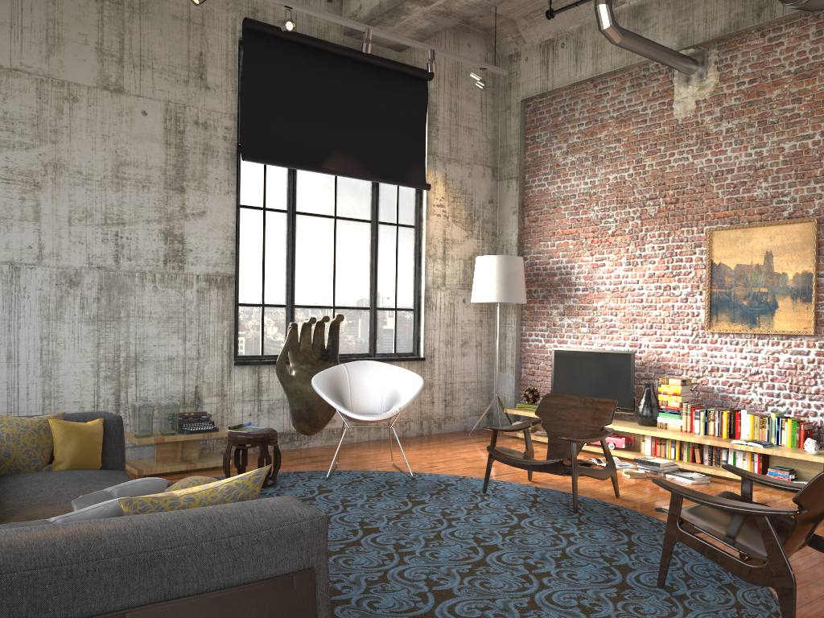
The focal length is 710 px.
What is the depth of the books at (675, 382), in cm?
740.6
